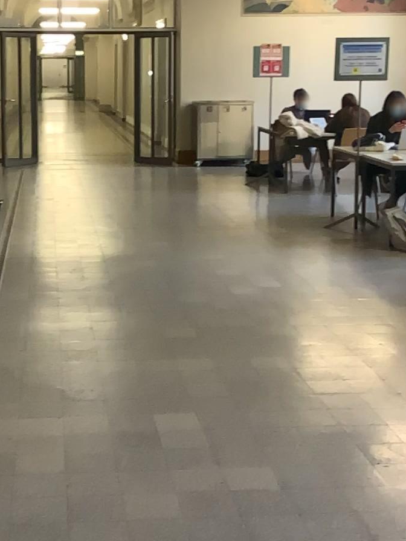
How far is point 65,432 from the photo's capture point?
13.5 feet

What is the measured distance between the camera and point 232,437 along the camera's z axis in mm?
4126

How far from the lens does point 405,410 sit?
444cm

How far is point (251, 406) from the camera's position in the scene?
176 inches

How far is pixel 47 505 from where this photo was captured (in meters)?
3.46
